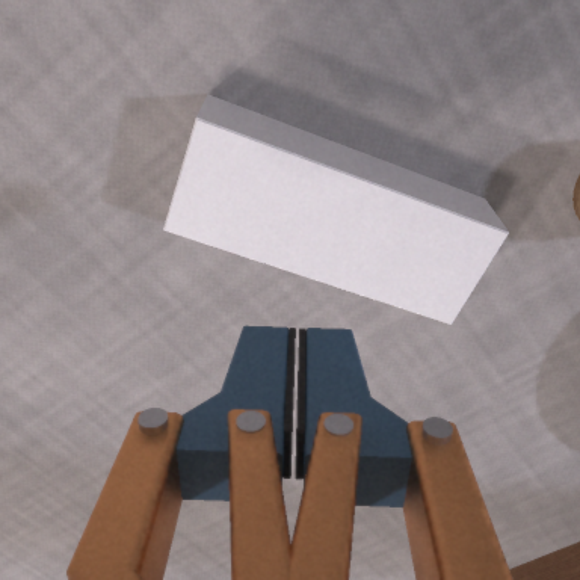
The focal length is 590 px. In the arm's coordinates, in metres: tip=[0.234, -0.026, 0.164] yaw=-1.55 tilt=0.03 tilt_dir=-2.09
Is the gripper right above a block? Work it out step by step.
Block: at (331, 213)
Going straight down, the gripper lands at: (294, 212)
Gap right in the picture ≈ 0.012 m
Gap up in the picture ≈ 0.000 m
Picture right, in the arm's axes = (cos(yaw), sin(yaw)) = (cos(-1.55), sin(-1.55)) = (0.021, -1.000)
Picture up, in the arm's axes = (-sin(yaw), cos(yaw)) = (1.000, 0.021)
Move = gap right * picture right + gap up * picture up = 0.012 * (0.021, -1.000) + 0.000 * (1.000, 0.021) = (0.000, -0.012) m
Target = tip + move = (0.234, -0.026) + (0.000, -0.012) = (0.234, -0.038) m
Distance to move = sqrt(0.000^2 + (-0.012)^2) = 0.012 m
Lined up (within 0.02 m)? 0.012 < 0.02, so yes
